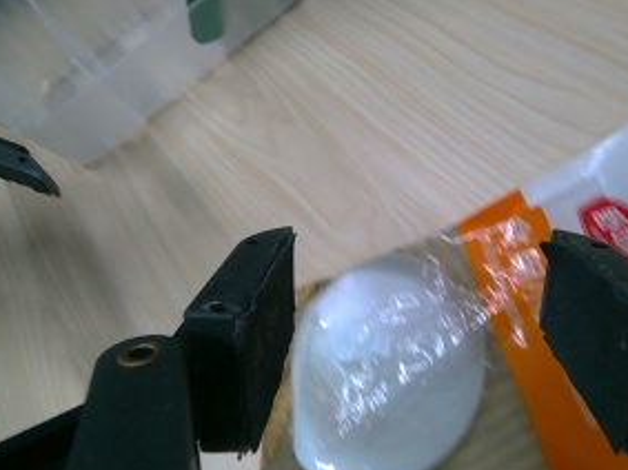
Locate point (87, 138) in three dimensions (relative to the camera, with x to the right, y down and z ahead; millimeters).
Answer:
(-149, -65, 339)

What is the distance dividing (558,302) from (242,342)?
61 mm

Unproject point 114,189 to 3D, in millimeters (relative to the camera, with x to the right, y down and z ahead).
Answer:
(-134, -31, 345)

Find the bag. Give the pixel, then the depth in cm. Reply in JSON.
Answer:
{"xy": [391, 382], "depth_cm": 17.7}

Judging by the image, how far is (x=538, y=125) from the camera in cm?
24.3

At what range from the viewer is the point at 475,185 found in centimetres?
24.1

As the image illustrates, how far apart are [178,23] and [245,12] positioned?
0.049m

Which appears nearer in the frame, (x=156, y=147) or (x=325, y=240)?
(x=325, y=240)

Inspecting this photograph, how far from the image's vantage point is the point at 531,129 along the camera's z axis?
24.3 cm

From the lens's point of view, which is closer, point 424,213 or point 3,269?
point 424,213

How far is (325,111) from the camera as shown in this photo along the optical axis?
305 millimetres

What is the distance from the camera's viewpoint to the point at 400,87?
292mm

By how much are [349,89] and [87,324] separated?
21.1cm

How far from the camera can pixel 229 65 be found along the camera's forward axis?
362 millimetres

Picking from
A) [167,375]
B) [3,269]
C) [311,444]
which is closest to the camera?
[167,375]

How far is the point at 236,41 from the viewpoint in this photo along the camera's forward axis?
35.7 centimetres

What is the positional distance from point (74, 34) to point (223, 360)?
16.94 inches

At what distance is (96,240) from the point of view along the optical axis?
0.328 m
